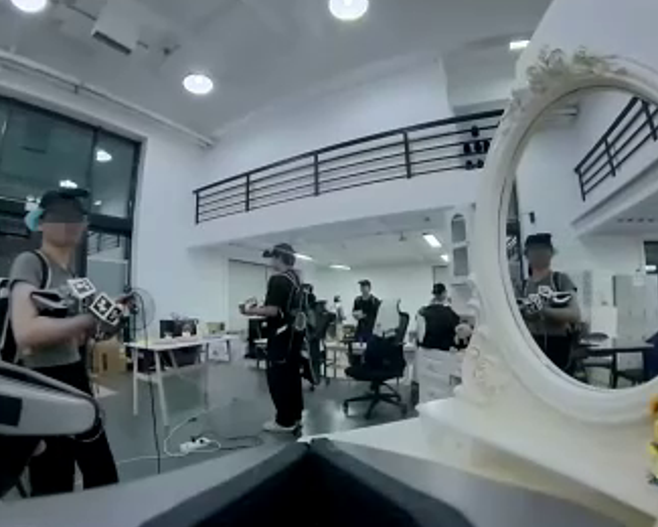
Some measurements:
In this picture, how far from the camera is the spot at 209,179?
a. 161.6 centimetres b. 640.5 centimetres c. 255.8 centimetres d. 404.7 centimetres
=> b
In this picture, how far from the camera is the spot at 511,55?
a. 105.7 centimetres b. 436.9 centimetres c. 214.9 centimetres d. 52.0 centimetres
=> b
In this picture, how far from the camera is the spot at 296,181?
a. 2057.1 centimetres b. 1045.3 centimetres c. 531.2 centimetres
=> c
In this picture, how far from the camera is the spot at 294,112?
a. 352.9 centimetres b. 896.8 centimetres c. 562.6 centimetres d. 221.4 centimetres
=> c
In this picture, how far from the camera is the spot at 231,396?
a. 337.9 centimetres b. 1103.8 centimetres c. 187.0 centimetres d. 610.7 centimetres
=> a
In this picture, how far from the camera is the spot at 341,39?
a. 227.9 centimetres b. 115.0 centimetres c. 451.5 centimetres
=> c
